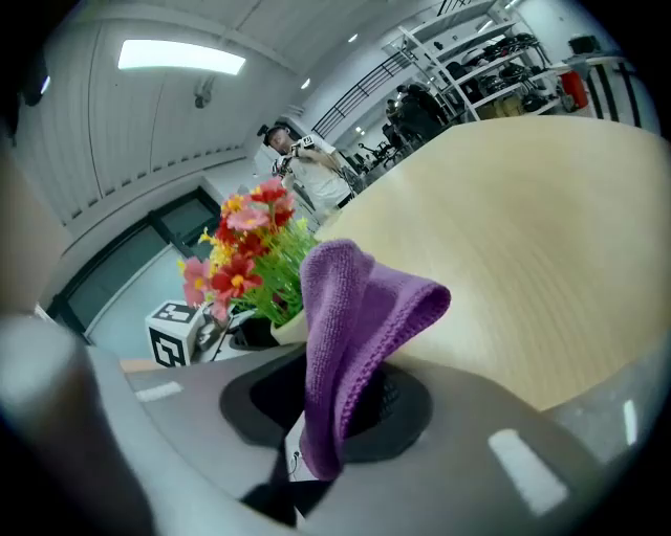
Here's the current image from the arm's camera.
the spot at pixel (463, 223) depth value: 17.7 cm
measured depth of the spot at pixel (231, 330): 18.1 cm
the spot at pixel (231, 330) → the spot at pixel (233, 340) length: 2.3 cm
